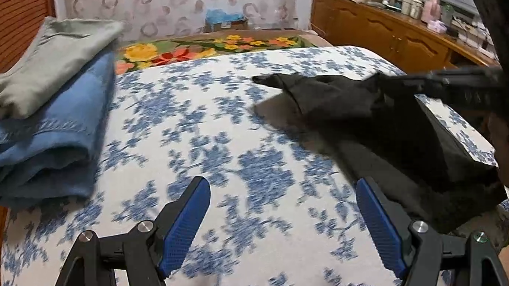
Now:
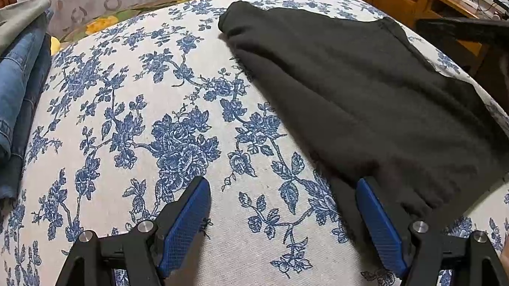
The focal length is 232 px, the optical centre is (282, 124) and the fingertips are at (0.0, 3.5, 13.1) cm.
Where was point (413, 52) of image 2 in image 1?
[424, 112]
